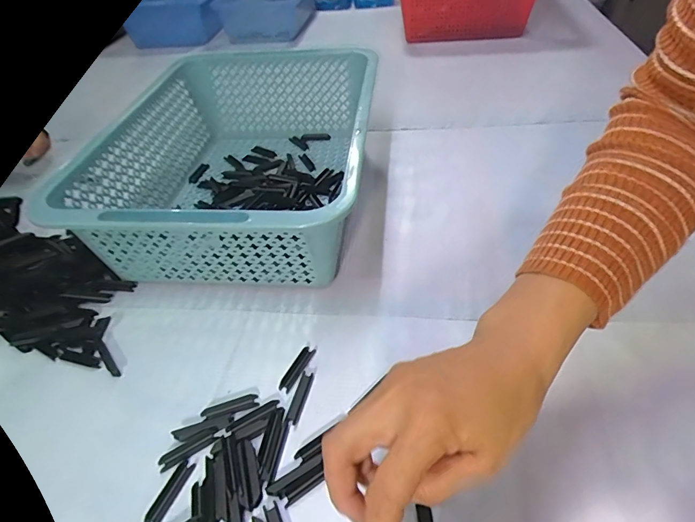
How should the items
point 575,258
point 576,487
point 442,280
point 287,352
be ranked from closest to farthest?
1. point 575,258
2. point 576,487
3. point 287,352
4. point 442,280

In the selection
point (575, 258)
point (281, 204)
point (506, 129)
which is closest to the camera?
point (575, 258)

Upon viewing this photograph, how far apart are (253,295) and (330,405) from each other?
14.8 cm

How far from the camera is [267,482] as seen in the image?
0.300m

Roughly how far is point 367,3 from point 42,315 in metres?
1.241

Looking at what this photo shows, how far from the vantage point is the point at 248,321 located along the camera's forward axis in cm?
41.5

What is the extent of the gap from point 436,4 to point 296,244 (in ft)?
2.725

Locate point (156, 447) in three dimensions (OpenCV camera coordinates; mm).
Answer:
(-148, 144, 331)

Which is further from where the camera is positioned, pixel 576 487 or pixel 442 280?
pixel 442 280

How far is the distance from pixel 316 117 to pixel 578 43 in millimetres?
624

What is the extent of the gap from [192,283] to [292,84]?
36.5 centimetres

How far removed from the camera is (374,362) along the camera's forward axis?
0.373m

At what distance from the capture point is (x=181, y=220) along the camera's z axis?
0.344 m

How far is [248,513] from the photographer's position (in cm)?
29.2

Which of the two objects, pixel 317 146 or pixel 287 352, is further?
pixel 317 146

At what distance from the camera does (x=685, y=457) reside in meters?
0.296

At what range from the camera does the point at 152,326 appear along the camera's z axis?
0.421m

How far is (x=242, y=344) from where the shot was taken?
395mm

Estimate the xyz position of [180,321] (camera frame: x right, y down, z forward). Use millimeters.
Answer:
(-165, 60, 423)

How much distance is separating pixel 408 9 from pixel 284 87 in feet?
1.558

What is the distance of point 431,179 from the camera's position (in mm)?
570

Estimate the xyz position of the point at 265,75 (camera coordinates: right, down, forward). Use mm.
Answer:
(-125, -281, 647)

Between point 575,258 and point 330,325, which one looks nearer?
point 575,258
